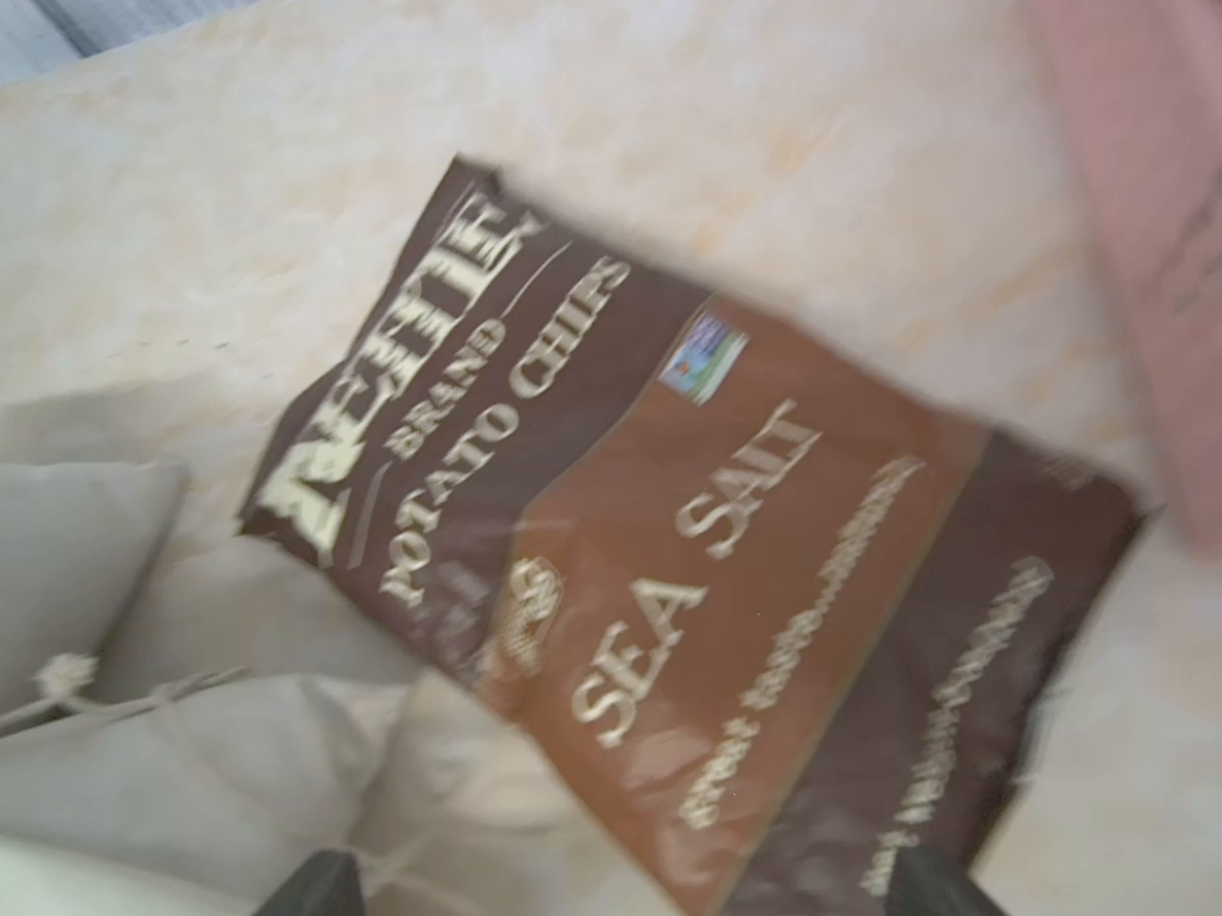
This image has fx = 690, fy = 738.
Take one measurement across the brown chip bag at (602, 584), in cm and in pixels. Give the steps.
Actual span ≈ 25.7 cm
Opposite edges: (279, 424), (1011, 786)
Span in the image = √((1011 − 279)² + (786 − 424)²) = 817 px
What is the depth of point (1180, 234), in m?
0.179
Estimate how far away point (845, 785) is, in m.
0.170
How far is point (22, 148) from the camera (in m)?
0.381
